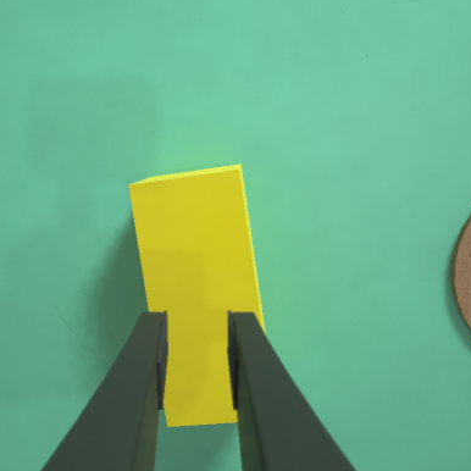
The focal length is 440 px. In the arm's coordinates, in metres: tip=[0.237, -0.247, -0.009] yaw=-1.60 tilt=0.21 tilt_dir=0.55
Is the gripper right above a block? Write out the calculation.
Block: pixel (197, 282)
Going straight down, the gripper lands at: (215, 267)
Gap right in the picture ≈ -0.007 m
Gap up in the picture ≈ -0.006 m
Picture right, in the arm's axes = (cos(yaw), sin(yaw)) = (cos(-1.60), sin(-1.60)) = (-0.029, -1.000)
Picture up, in the arm's axes = (-sin(yaw), cos(yaw)) = (1.000, -0.029)
Move = gap right × picture right + gap up × picture up = -0.007 × (-0.029, -1.000) + (-0.006) × (1.000, -0.029) = (-0.006, 0.007) m
Target = tip + move = (0.237, -0.247) + (-0.006, 0.007) = (0.231, -0.240) m
Length of the move = √((-0.006)² + 0.007²) = 0.009 m
Lined up (within 0.02 m)? 0.009 < 0.02, so yes
